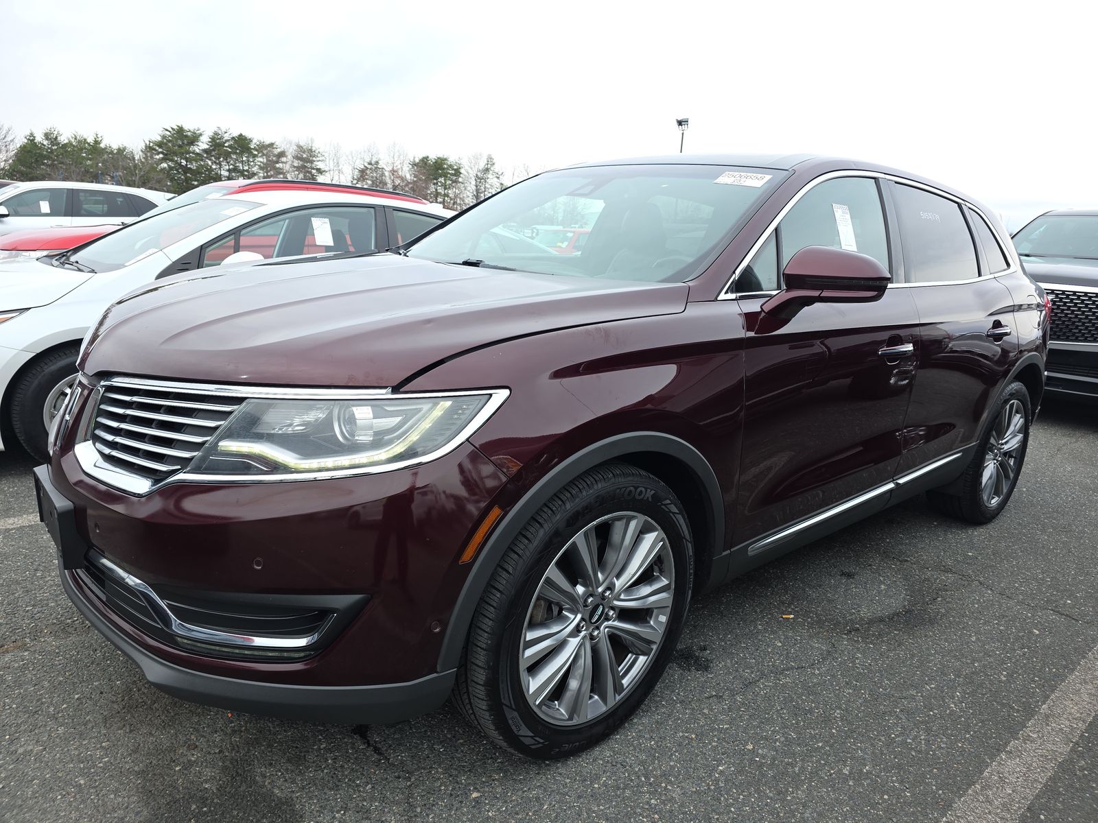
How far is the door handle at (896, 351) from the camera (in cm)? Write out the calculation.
Edge pixels: (878, 354), (914, 350)
Real size ≈ 13.0 cm
Size in the image = √((914 - 878)² + (354 - 350)²) = 36 px
Focal length ≈ 730 px
Distance from the camera = focal length × real size / size in the image = 730 × 13.0 / 36 = 263.6 cm
